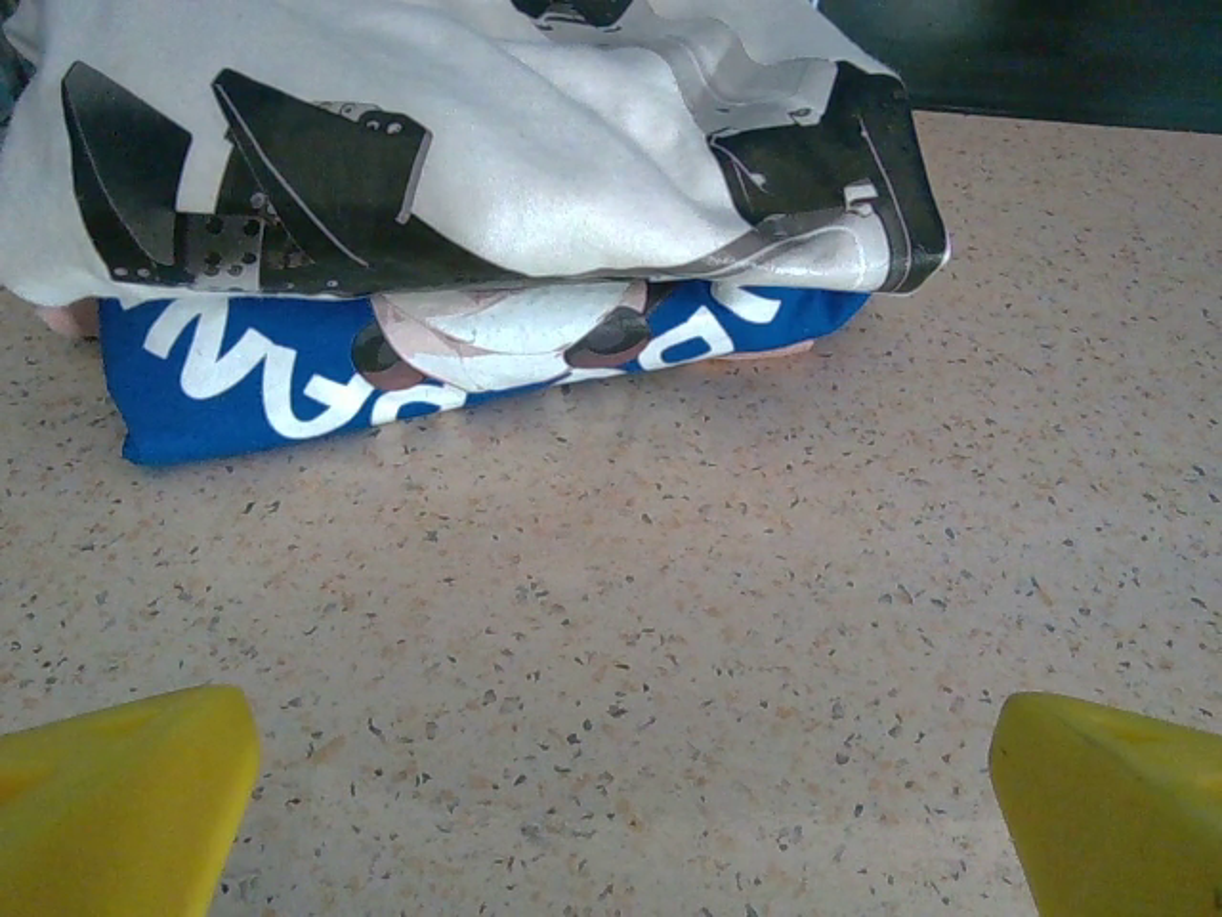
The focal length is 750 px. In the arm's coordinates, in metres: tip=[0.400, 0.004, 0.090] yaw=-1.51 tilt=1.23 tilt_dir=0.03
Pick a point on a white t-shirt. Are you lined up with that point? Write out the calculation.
White t-shirt: at (478, 172)
Going straight down, the gripper lands at: (585, 890)
Offset right in the picture ≈ -0.034 m
Offset up in the picture ≈ 0.122 m
Picture right, in the arm's axes = (cos(yaw), sin(yaw)) = (cos(-1.51), sin(-1.51)) = (0.061, -0.998)
Picture up, in the arm's axes = (-sin(yaw), cos(yaw)) = (0.998, 0.061)
Move = offset right * picture right + offset up * picture up = -0.034 * (0.061, -0.998) + 0.122 * (0.998, 0.061) = (0.120, 0.041) m
Target = tip + move = (0.400, 0.004) + (0.120, 0.041) = (0.520, 0.045) m
Length of the move = sqrt(0.120^2 + 0.041^2) = 0.127 m
Lined up (within 0.02 m)? 0.127 >= 0.02, so no
